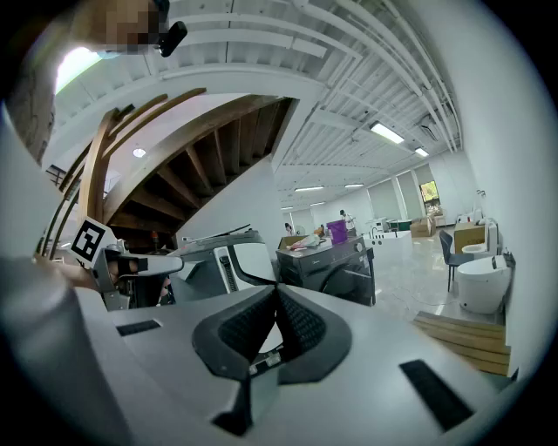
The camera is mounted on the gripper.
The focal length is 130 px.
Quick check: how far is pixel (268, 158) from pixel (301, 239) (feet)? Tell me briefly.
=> I get 5.3 feet.
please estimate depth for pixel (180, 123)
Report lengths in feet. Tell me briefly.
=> Roughly 2.4 feet.
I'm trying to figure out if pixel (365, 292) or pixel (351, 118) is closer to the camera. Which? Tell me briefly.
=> Pixel (365, 292) is the nearer one.
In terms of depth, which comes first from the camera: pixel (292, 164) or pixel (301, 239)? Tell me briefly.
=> Pixel (301, 239) is nearer.
